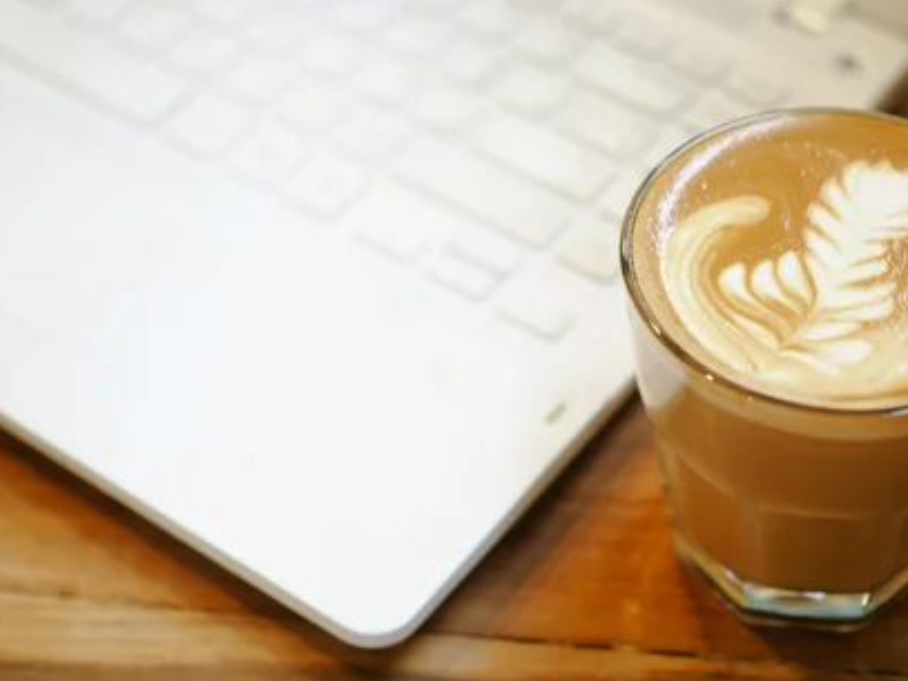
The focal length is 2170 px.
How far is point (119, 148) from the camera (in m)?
0.554
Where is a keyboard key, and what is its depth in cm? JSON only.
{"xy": [54, 48], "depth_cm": 58.0}
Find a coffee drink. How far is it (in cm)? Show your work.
Pixel: (828, 349)
Opposite edges: (793, 612), (860, 117)
Size in the image = √((860 - 793)² + (612 - 117)²) = 500 px
Real size ≈ 10.3 cm
Depth = focal length × real size / size in the image = 2170 × 10.3 / 500 = 44.7 cm
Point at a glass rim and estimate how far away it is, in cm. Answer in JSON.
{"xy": [824, 407], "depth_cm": 41.2}
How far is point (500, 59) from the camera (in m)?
0.580
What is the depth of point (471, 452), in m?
0.482
